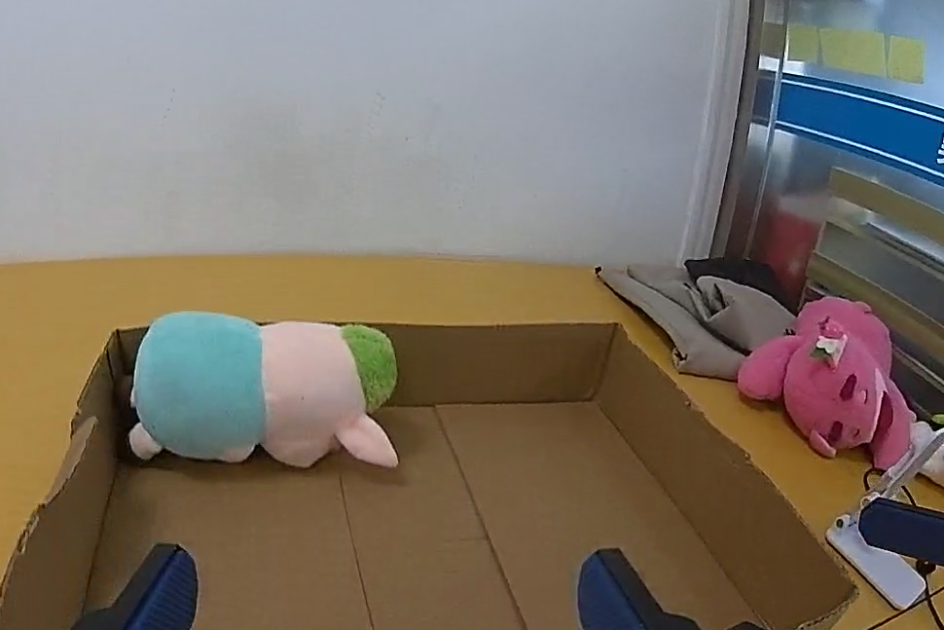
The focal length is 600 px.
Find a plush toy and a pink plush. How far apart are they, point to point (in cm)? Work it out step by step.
Plush toy: at (222, 385), depth ≈ 38.1 cm
Pink plush: at (827, 371), depth ≈ 49.4 cm
Difference in the image plane ≈ 56.2 cm
Depth difference = 49.4 - 38.1 = 11.3 cm
Total distance = √(difference in the image plane² + depth difference²) = √(56.2² + 11.3²) = 57.3 cm
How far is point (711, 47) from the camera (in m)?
0.832
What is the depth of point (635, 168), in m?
0.934
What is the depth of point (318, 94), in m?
0.801
